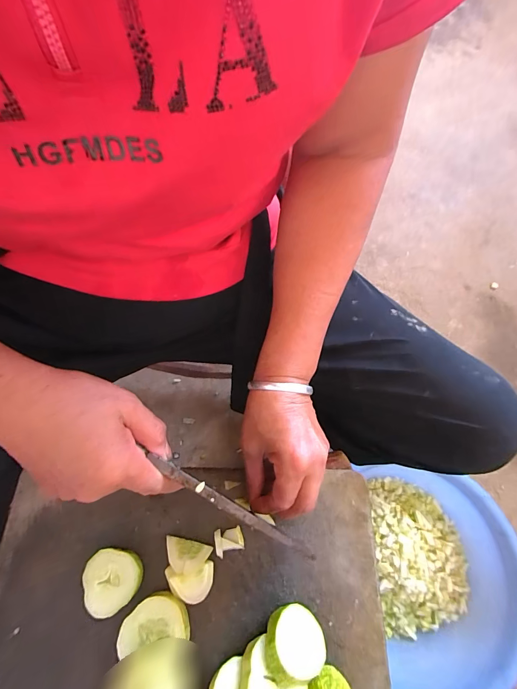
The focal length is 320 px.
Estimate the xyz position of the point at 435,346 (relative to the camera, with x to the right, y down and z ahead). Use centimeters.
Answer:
(18.1, 0.2, 32.8)

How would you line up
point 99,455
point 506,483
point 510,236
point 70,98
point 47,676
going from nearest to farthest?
point 70,98 < point 99,455 < point 47,676 < point 506,483 < point 510,236

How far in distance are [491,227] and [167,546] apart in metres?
1.137

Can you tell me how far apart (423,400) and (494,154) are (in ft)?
3.766

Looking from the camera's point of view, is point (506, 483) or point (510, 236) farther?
point (510, 236)

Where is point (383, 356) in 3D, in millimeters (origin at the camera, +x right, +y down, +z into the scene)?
(127, 12, 328)

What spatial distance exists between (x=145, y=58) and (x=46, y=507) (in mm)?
379

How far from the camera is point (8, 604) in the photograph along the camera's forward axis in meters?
0.289

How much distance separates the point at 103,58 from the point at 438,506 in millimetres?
775

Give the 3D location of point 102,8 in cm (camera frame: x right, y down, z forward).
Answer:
(-6.0, -12.9, 12.4)

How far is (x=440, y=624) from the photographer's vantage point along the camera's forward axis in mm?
569

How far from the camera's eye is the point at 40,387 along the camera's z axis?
20.4cm

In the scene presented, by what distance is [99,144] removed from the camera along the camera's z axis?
163 mm

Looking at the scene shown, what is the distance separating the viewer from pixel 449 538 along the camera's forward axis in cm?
59.5

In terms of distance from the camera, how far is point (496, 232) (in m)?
0.935

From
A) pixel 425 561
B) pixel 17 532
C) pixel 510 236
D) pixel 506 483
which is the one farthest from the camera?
pixel 510 236

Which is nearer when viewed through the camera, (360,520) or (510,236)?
(360,520)

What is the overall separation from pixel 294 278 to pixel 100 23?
0.197 meters

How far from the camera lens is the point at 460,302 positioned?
33.12 inches

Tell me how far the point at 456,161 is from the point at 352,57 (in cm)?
112.9

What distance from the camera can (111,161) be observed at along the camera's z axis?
167mm

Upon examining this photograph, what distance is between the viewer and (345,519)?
12.44 inches

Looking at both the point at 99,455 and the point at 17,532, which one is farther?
the point at 17,532
